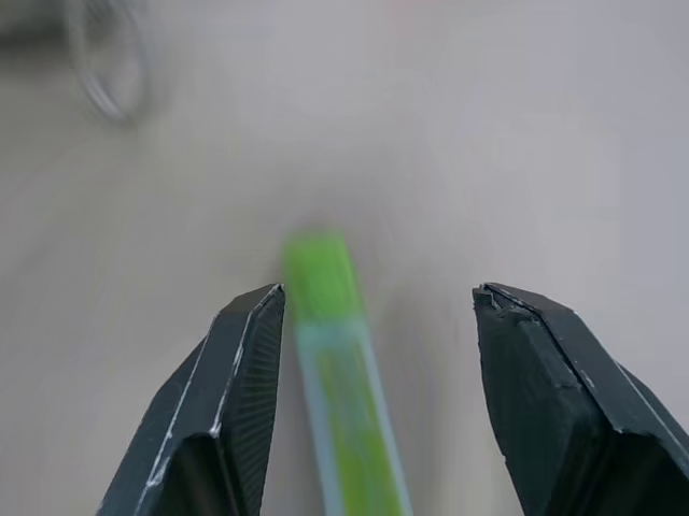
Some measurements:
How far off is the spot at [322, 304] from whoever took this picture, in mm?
about 133 millimetres
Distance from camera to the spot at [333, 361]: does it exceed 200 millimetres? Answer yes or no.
no
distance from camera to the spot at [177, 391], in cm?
about 6.3 centimetres
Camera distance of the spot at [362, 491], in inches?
about 4.3 inches
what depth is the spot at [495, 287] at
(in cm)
about 9.3 centimetres
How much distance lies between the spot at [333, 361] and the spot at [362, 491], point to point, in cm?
about 3.5 centimetres
